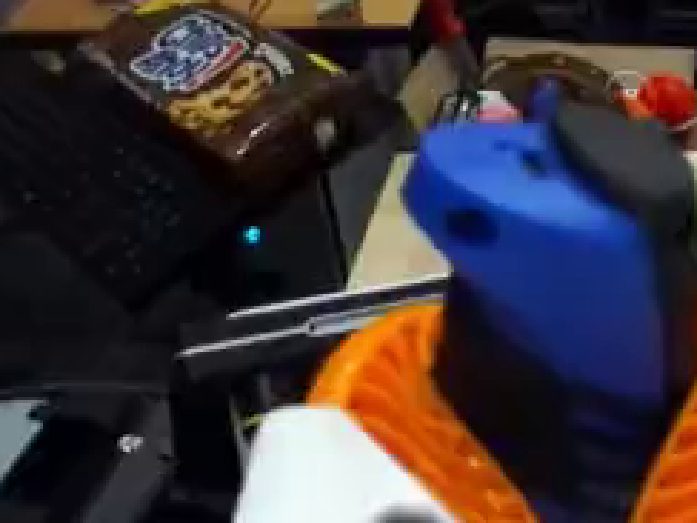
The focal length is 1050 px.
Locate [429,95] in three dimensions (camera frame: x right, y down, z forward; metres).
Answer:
(0.094, -0.190, 1.205)

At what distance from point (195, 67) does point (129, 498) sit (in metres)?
0.701

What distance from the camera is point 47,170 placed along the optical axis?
1061 mm

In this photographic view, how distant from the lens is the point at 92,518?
39.1 centimetres

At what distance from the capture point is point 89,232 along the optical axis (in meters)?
0.970

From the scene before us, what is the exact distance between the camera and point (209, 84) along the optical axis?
3.325ft

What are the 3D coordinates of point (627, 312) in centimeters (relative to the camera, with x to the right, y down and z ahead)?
(3.9, 0.7, 14.2)

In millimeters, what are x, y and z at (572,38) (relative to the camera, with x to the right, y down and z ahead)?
(646, -650, 2977)

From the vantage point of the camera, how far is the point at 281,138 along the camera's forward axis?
930 millimetres

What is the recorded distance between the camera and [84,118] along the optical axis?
1.099 meters

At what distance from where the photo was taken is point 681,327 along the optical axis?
14.3cm

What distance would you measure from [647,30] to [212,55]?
7.083 feet

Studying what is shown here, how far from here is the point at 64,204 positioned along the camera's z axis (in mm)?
1015

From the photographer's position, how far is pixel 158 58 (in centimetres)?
107.7
